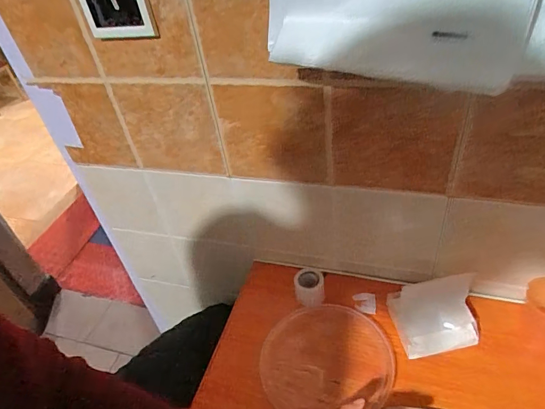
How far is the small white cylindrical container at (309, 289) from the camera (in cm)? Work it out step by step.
Opposite edges: (309, 268), (309, 306)
Actual span ≈ 5.8 cm
Span in the image = 306 − 268 = 38 px
Focal length ≈ 400 px
Depth = focal length × actual span ÷ span in the image = 400 × 5.8 ÷ 38 = 61.1 cm
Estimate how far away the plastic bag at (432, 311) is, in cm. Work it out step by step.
Opposite edges: (386, 301), (472, 282)
Actual span ≈ 11.8 cm
Span in the image = √((472 − 386)² + (301 − 282)²) = 88 px
Depth = focal length × actual span ÷ span in the image = 400 × 11.8 ÷ 88 = 53.6 cm
